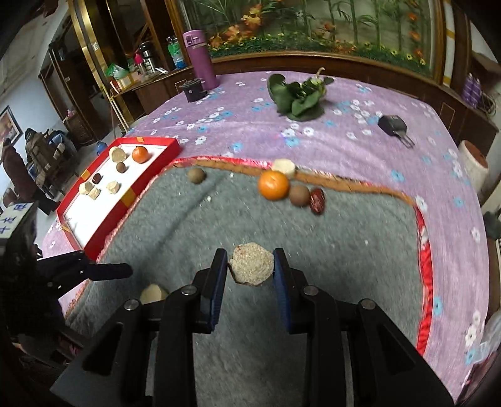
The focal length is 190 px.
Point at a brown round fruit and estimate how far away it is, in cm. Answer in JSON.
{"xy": [299, 196], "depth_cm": 19.8}
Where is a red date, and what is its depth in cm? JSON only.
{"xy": [318, 201], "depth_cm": 19.3}
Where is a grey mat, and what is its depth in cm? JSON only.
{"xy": [344, 265], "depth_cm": 16.3}
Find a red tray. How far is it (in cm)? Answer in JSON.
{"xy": [147, 181], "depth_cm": 28.0}
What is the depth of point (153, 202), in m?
0.256
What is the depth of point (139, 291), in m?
0.180
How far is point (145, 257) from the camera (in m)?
0.205
